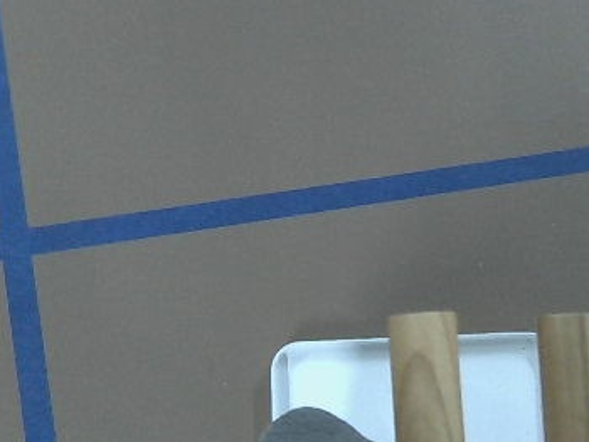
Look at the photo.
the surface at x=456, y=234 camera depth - 29.7 centimeters.
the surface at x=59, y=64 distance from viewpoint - 30.8 centimeters.
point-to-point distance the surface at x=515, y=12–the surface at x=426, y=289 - 11.9 centimeters.
